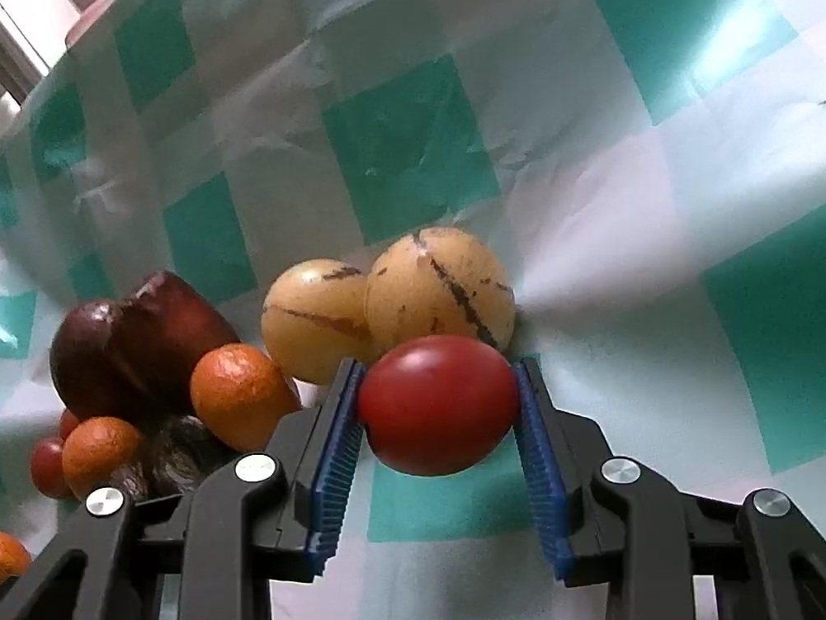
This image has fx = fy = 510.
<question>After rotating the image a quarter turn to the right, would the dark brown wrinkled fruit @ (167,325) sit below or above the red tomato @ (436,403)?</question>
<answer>above</answer>
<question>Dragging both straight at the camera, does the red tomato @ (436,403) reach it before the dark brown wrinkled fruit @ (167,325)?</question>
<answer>yes</answer>
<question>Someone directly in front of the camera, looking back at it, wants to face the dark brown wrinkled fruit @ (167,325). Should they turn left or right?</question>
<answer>right</answer>
